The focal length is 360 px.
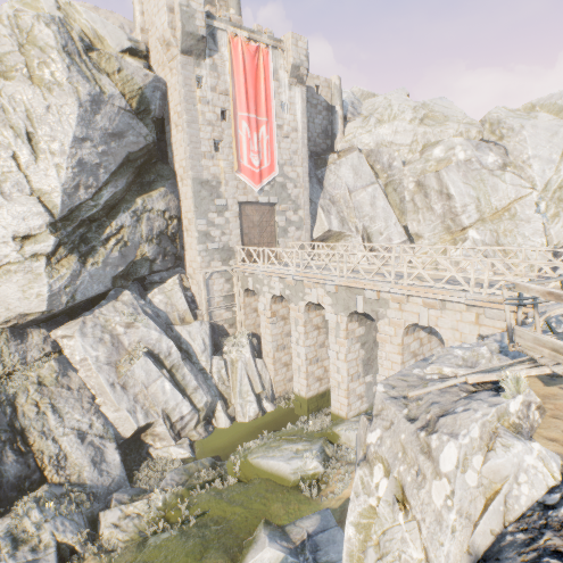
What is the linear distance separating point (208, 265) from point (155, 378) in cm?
741

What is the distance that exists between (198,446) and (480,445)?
1774 centimetres

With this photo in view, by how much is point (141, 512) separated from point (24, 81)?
19179mm

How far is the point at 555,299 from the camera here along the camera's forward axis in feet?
14.9

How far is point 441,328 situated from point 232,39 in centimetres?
2035

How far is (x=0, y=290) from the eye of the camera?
16856mm

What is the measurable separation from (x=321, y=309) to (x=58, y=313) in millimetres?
12920

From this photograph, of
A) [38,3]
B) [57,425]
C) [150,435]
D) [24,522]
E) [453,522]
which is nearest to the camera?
[453,522]

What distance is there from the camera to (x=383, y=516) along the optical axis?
3.69 metres

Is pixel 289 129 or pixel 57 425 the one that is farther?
pixel 289 129

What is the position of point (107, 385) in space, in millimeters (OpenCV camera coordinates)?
(-8122, 4893, 17510)

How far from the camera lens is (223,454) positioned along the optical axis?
17841mm

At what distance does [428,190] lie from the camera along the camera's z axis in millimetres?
29572

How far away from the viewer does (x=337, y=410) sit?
17.9 metres

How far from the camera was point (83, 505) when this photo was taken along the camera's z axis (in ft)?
46.7

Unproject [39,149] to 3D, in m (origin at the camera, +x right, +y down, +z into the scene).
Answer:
(-10.79, -5.89, 17.21)

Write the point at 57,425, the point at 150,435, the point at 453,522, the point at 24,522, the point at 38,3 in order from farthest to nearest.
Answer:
the point at 38,3 → the point at 150,435 → the point at 57,425 → the point at 24,522 → the point at 453,522

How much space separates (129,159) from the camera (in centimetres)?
2066

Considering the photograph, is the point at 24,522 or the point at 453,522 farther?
the point at 24,522

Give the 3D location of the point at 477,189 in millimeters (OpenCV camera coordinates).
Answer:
(15432, -7215, 27924)

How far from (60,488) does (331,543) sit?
35.6 feet

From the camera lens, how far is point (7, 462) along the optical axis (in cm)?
1420

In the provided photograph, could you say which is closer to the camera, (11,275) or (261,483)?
(261,483)
